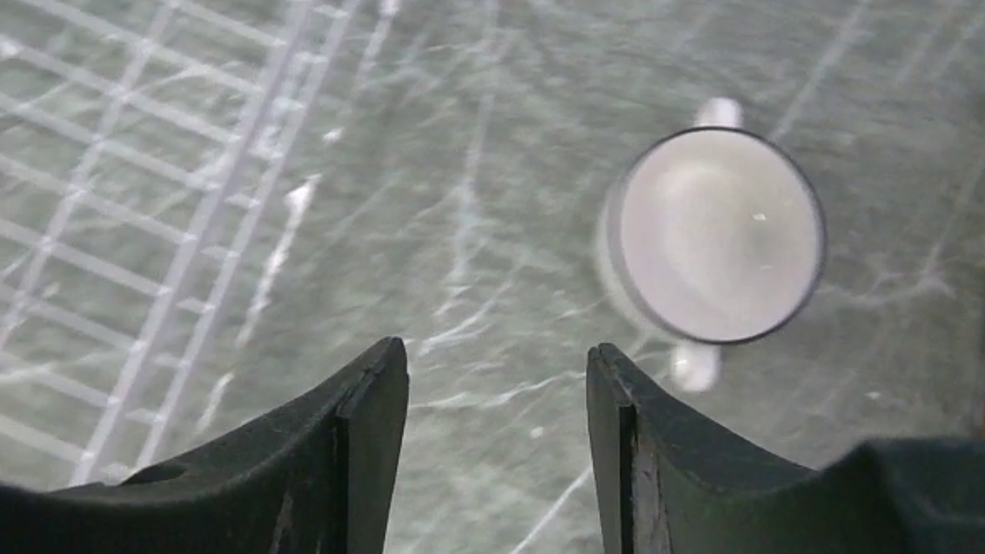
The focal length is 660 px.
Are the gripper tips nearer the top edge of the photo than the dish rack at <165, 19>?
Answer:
No.
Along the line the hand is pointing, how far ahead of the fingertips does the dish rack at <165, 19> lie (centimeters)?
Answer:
Roughly 25.7 cm ahead of the tips.
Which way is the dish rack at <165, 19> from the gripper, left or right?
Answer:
Confirmed: left.
